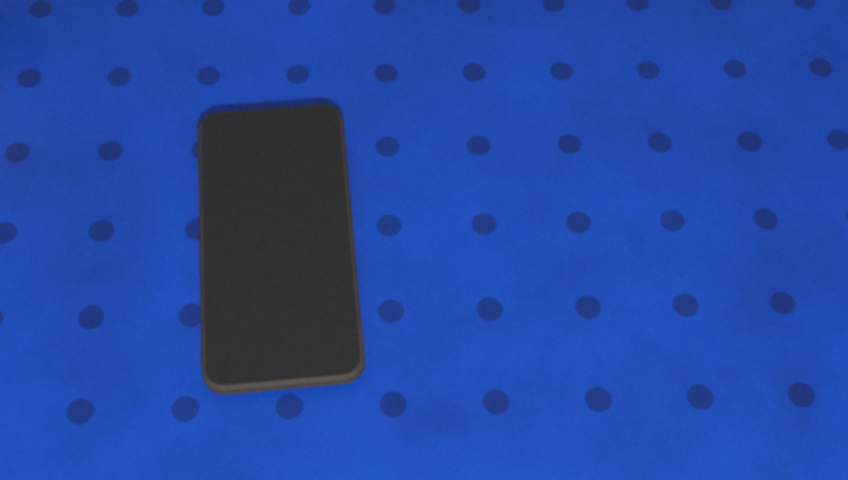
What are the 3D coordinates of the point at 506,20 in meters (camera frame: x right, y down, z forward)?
(0.043, -0.115, 0.617)

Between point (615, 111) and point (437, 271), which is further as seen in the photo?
point (615, 111)

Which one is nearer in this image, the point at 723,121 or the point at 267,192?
the point at 267,192

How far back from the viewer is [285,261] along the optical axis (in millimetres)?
534

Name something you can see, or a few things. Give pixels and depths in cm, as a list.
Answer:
- phone [277,251]: 53.7 cm

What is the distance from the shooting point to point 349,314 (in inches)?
20.55

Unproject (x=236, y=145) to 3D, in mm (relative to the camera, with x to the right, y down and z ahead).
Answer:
(-90, -45, 565)

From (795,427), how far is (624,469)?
0.078 meters

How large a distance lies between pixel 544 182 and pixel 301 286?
129mm

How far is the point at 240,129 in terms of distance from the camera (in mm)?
569

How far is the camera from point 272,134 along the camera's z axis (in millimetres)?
568

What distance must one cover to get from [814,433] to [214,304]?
0.267m

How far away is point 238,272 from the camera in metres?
0.531

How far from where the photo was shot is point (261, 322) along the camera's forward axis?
519mm

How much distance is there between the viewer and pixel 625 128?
1.918ft

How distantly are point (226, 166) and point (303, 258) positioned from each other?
2.46 inches

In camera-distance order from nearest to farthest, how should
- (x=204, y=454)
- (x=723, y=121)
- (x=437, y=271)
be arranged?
(x=204, y=454)
(x=437, y=271)
(x=723, y=121)

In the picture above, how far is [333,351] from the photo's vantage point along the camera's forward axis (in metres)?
0.513
